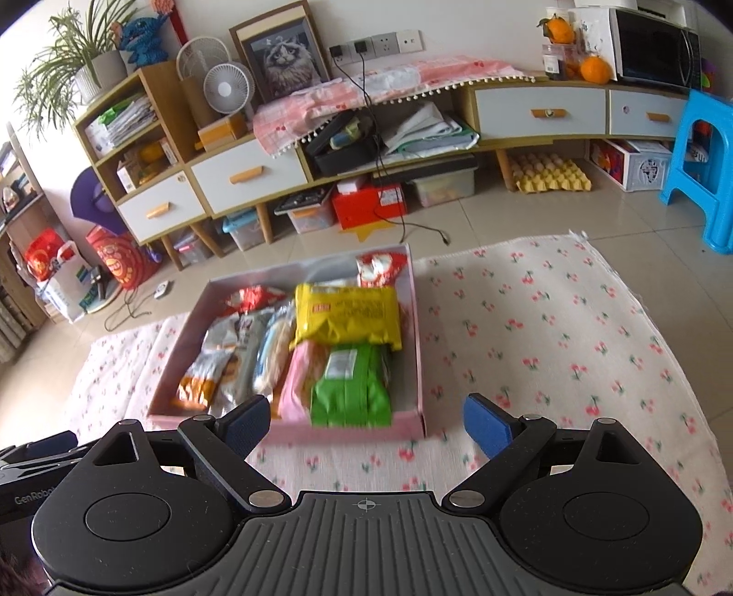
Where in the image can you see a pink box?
(413, 349)

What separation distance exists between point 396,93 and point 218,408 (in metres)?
0.92

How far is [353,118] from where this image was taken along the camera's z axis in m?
0.87

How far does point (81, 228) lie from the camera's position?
1.30 metres

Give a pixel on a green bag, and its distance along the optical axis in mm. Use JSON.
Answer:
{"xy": [353, 388], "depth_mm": 227}

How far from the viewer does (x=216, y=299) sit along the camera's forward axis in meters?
0.40

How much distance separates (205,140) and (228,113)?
135 millimetres

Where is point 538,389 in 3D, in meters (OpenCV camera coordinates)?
(0.138, 0.058, 0.247)

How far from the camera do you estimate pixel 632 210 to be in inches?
33.47

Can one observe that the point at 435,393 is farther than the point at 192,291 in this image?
No

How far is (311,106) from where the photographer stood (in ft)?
2.81

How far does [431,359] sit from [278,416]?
0.14m

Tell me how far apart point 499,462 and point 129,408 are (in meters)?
0.44

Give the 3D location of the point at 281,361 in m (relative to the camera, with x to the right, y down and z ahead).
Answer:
(-0.076, 0.040, 0.295)

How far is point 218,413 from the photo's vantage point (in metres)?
0.27

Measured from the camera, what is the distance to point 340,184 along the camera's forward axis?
1.06 metres

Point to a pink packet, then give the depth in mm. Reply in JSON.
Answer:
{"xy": [298, 381], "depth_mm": 252}

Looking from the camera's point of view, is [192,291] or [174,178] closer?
[174,178]

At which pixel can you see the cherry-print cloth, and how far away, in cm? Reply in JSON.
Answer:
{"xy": [550, 330], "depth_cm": 28.1}

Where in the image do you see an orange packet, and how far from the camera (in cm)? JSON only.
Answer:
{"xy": [199, 383], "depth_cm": 28.6}

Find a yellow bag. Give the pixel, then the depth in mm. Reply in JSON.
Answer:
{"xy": [348, 314], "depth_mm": 260}

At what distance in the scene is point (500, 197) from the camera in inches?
41.14
